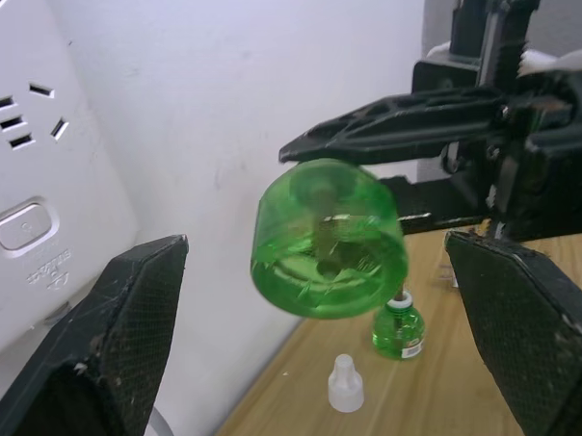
What's the z-distance of the point at (410, 26) from the camera?
a: 21 inches
b: 31 inches
c: 46 inches
a: 21 inches

Give the depth of the point at (423, 17) relative to the camera.
a: 101 inches
b: 48 inches
c: 23 inches
d: 213 inches
c: 23 inches

what depth is the point at (277, 288) at
a: 3 inches
b: 5 inches
b: 5 inches

Pick the nearer of the point at (64, 87) and the point at (174, 247).
a: the point at (64, 87)
b: the point at (174, 247)
b: the point at (174, 247)

Order the point at (88, 328) and the point at (304, 177) by distance to the camera: which is closest?
a: the point at (88, 328)
b: the point at (304, 177)
a: the point at (88, 328)

